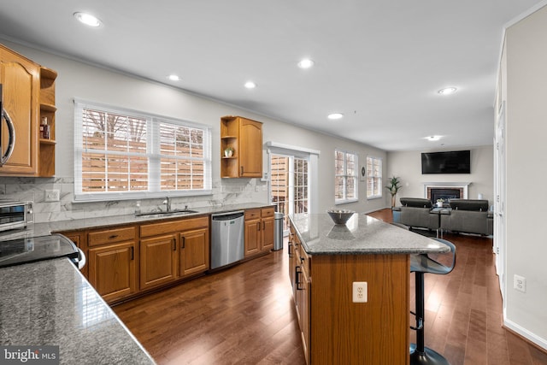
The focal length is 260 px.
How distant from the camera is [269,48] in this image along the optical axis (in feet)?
8.57

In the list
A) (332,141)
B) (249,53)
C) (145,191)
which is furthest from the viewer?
(332,141)

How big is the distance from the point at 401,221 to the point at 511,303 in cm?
429

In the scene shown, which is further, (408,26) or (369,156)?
(369,156)

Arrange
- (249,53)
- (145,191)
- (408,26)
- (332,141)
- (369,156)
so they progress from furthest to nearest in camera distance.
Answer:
(369,156), (332,141), (145,191), (249,53), (408,26)

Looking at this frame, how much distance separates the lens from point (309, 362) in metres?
1.62

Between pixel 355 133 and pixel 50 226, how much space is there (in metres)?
6.59

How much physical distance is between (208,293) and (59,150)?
2192 millimetres

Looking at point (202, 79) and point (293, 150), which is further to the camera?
point (293, 150)

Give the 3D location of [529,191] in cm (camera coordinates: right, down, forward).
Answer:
(206, 8, 209)

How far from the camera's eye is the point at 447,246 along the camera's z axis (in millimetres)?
1634

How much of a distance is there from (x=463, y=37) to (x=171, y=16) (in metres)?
2.60

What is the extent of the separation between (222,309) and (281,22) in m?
2.71

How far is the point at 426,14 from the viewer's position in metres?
2.08

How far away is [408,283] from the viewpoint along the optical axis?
1585mm

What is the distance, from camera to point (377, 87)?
145 inches

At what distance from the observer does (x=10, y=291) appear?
1003 millimetres

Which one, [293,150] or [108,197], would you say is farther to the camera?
[293,150]

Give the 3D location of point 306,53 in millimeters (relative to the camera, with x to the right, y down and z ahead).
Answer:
(344, -1350, 2713)

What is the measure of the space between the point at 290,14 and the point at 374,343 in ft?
7.98

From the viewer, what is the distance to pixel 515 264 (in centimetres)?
219

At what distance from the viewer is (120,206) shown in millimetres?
3137

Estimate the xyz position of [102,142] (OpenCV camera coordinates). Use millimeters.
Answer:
(-2000, -469, 3027)
